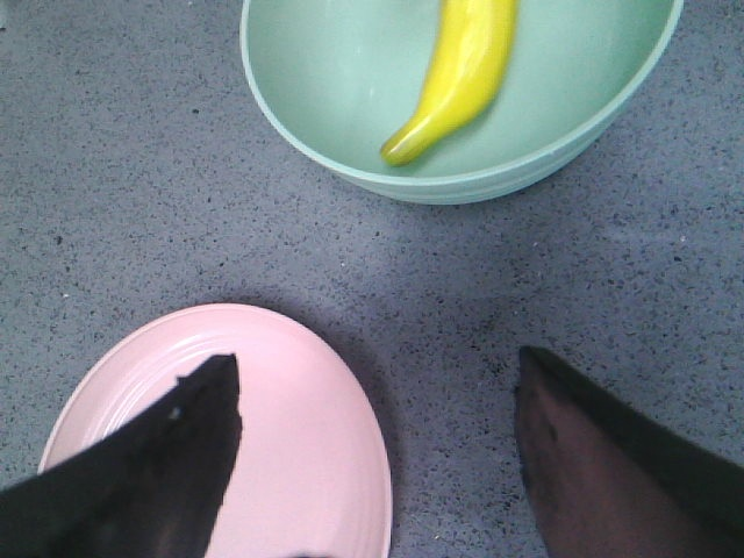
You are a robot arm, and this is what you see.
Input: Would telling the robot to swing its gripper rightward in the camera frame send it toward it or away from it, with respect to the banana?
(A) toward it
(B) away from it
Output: A
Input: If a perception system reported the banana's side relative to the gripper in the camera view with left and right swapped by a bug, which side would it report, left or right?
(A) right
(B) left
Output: B
